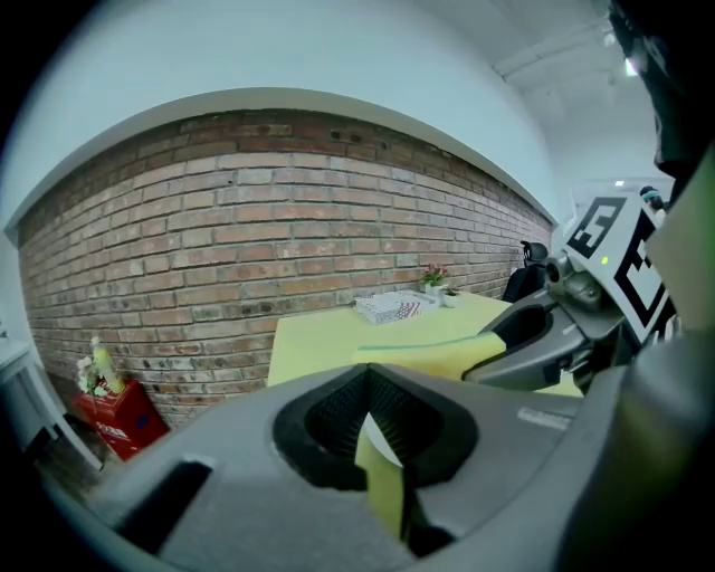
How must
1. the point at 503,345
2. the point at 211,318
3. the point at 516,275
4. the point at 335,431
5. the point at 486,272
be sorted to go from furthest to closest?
the point at 486,272, the point at 516,275, the point at 211,318, the point at 503,345, the point at 335,431

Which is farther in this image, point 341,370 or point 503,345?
point 503,345

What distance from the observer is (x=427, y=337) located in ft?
1.212

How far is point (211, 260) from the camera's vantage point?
40.3 centimetres

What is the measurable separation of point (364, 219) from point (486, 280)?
886mm

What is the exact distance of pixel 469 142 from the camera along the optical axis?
1.784 feet

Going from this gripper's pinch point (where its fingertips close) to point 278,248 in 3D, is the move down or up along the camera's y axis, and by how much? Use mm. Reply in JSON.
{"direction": "up", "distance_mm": 160}

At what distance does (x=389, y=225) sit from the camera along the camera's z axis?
0.609 m

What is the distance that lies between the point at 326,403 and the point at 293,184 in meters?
0.574

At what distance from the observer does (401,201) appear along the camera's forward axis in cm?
61.4

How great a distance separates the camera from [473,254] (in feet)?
2.733

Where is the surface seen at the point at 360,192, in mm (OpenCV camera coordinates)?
(-5, -319, 547)

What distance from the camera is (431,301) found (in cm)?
52.9

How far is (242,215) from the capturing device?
0.420m

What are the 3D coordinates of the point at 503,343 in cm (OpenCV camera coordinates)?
(12.9, 5.5, 12.3)

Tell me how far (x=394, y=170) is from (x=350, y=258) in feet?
1.303

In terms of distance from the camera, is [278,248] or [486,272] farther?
[486,272]

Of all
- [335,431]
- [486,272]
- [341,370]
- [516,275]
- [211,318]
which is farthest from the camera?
[486,272]

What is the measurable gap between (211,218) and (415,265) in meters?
0.740

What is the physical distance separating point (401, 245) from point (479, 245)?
574mm

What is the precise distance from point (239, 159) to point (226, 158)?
0.150ft

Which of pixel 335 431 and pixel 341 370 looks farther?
pixel 341 370

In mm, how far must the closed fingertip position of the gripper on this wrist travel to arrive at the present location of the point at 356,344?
263

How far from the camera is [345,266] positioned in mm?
569

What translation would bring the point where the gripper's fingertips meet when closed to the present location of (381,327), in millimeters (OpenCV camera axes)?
(44, 64, 324)

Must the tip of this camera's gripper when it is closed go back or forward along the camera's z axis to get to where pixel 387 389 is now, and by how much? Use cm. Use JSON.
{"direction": "back", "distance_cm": 3.0}

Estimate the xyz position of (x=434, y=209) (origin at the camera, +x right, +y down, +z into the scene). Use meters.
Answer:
(0.321, -0.331, 0.682)
